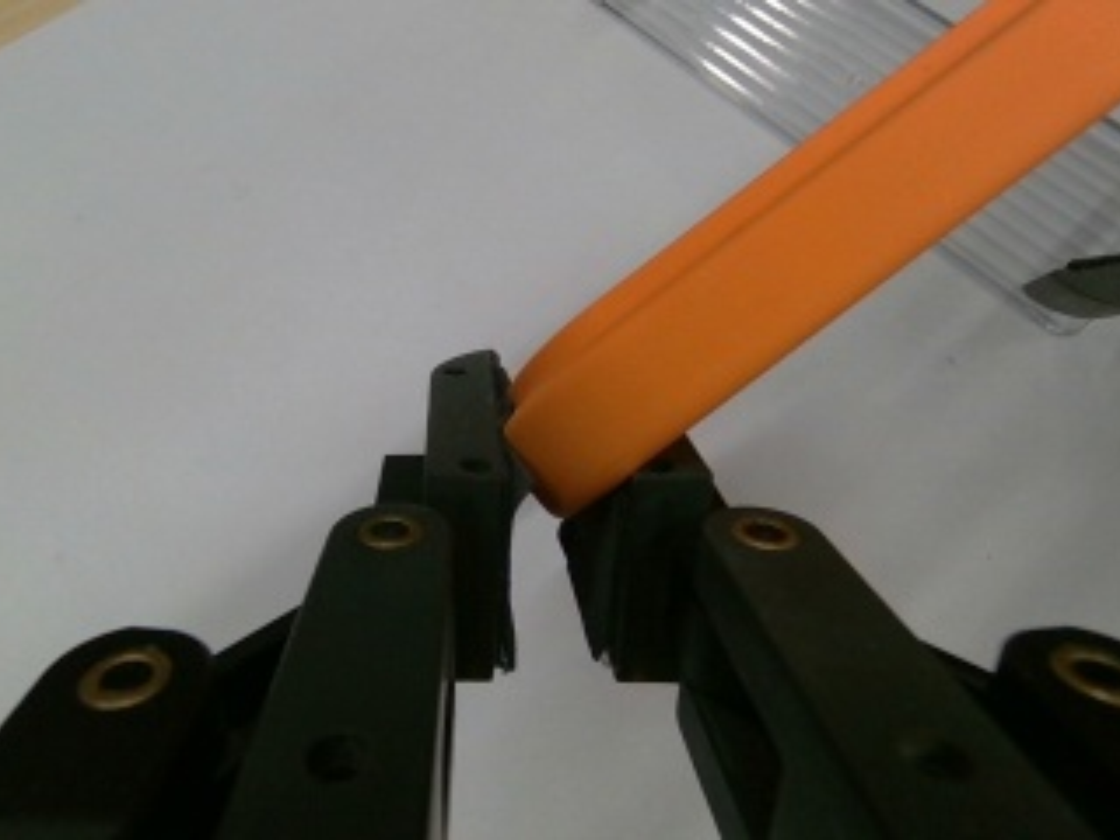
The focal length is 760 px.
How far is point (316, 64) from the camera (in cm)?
33.1
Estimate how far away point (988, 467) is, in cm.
25.2
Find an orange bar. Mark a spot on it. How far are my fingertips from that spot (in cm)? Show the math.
Where the fingertips would meet: pixel (552, 463), depth ≈ 11.2 cm
Orange bar: pixel (1037, 64), depth ≈ 7.7 cm
Forward = object depth − fingertip depth = 7.7 − 11.2 = -3.5 cm
Right of the fingertips ≈ 4.7 cm
Down from the fingertips ≈ -4.3 cm
Total distance = √(forward² + right² + down²) = √((-3.5)² + 4.7² + (-4.3)²) = 7.3 cm
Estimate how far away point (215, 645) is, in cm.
23.2
